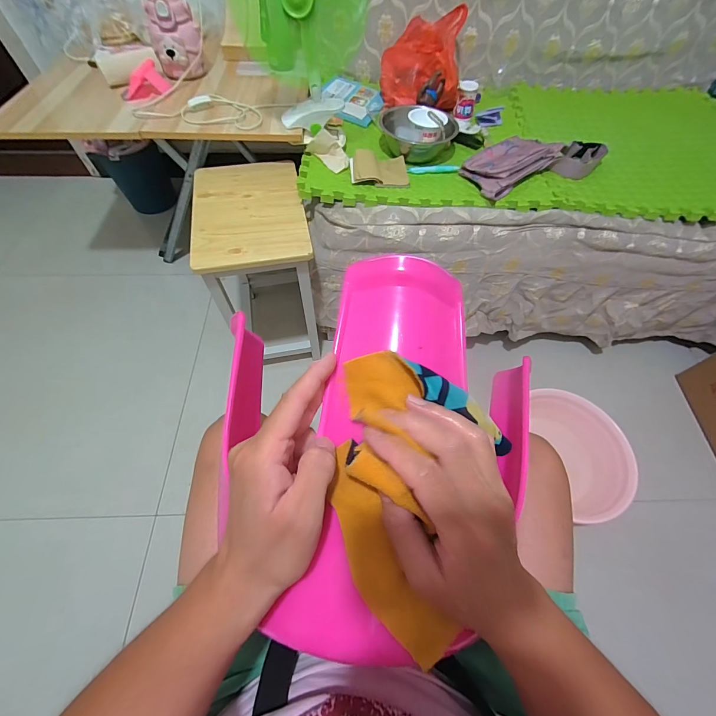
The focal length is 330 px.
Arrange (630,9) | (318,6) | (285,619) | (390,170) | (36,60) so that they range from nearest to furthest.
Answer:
(285,619) < (390,170) < (318,6) < (630,9) < (36,60)

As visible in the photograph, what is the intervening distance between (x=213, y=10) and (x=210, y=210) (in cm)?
80.3

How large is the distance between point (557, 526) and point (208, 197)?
872 millimetres

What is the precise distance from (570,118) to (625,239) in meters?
0.52

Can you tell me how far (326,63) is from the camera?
3.211 ft

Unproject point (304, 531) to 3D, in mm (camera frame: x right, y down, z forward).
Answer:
(-28, 90, 172)

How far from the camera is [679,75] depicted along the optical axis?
1.12 meters

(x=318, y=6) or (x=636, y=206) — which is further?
(x=318, y=6)

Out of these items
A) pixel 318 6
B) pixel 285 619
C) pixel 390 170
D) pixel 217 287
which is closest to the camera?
pixel 285 619

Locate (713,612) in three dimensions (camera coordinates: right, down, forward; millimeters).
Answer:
(972, 696, 910)

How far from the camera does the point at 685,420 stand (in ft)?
3.37

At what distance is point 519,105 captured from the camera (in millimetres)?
991

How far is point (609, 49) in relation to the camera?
1.03 meters

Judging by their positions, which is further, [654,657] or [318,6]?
[654,657]

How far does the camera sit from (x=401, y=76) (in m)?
0.91

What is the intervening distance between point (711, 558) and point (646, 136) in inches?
47.64

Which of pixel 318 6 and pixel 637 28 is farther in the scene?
pixel 637 28

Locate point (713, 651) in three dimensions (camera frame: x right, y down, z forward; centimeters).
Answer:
(96.7, 79.7, 90.4)

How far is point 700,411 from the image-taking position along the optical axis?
992mm

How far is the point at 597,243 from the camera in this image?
30.16 inches

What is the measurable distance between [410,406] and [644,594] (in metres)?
1.39

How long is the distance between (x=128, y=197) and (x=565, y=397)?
5.782 feet

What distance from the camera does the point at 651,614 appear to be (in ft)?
3.35
